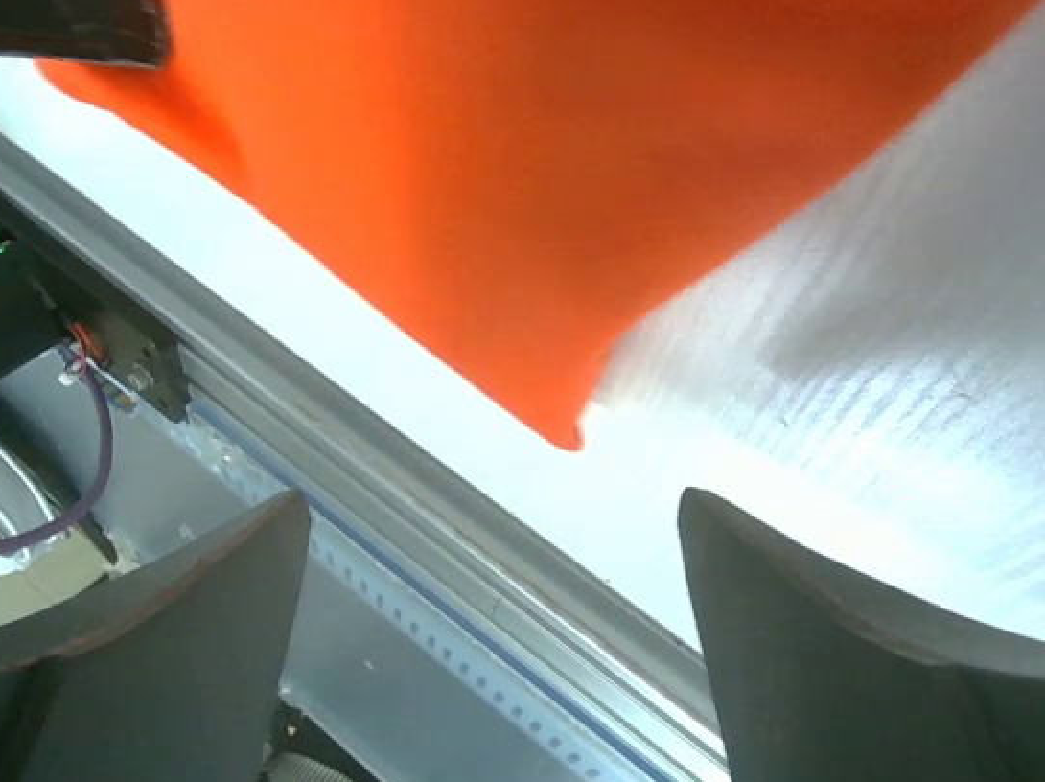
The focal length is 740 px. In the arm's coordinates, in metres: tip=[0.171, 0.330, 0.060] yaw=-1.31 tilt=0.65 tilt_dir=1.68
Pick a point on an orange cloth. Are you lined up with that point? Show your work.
Orange cloth: pixel (520, 140)
Spot straight below the gripper: (610, 368)
Gap right in the picture ≈ -0.019 m
Gap up in the picture ≈ 0.055 m
Picture right, in the arm's axes = (cos(yaw), sin(yaw)) = (cos(-1.31), sin(-1.31)) = (0.258, -0.966)
Picture up, in the arm's axes = (-sin(yaw), cos(yaw)) = (0.966, 0.258)
Move = gap right × picture right + gap up × picture up = -0.019 × (0.258, -0.966) + 0.055 × (0.966, 0.258) = (0.048, 0.033) m
Goal = tip + move = (0.171, 0.330) + (0.048, 0.033) = (0.219, 0.363) m
Length of the move = √(0.048² + 0.033²) = 0.058 m
Lined up (within 0.02 m)? 0.058 ≥ 0.02, so no
